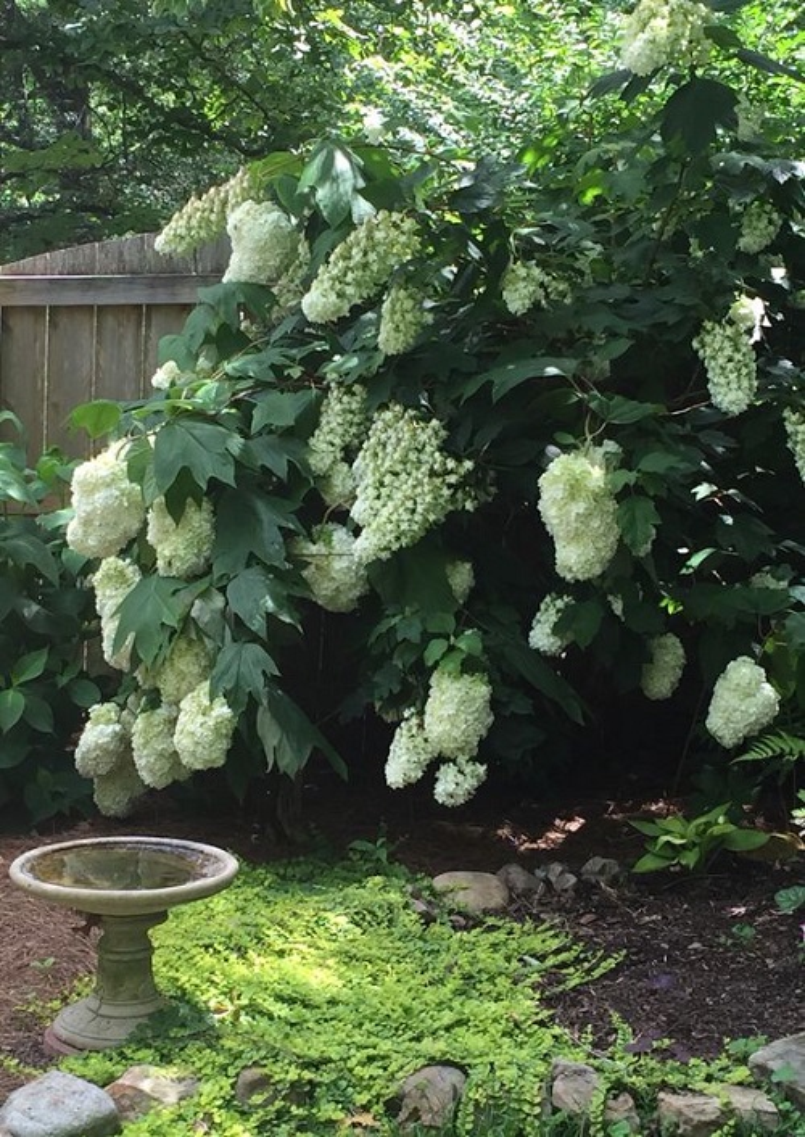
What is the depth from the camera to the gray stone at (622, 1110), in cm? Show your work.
Edges: (627, 1093), (627, 1131)
Real size parallel to the image plane ≈ 7.2 cm
Size in pixels = 1131 − 1093 = 38 px
Focal length ≈ 1380 px
Depth = focal length × real size ÷ size in pixels = 1380 × 7.2 ÷ 38 = 261.5 cm
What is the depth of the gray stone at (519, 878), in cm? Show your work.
Edges: (501, 867), (536, 892)
Real size parallel to the image plane ≈ 11.9 cm
Size in pixels = √((536 − 501)² + (892 − 867)²) = 43 px
Depth = focal length × real size ÷ size in pixels = 1380 × 11.9 ÷ 43 = 381.9 cm
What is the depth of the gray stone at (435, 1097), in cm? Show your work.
Edges: (398, 1094), (463, 1094)
Real size parallel to the image plane ≈ 12.5 cm
Size in pixels = 463 − 398 = 65 px
Depth = focal length × real size ÷ size in pixels = 1380 × 12.5 ÷ 65 = 265.4 cm
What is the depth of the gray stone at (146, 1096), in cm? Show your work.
Edges: (114, 1103), (193, 1077)
Real size parallel to the image plane ≈ 16.2 cm
Size in pixels = √((193 − 114)² + (1103 − 1077)²) = 83 px
Depth = focal length × real size ÷ size in pixels = 1380 × 16.2 ÷ 83 = 269.3 cm
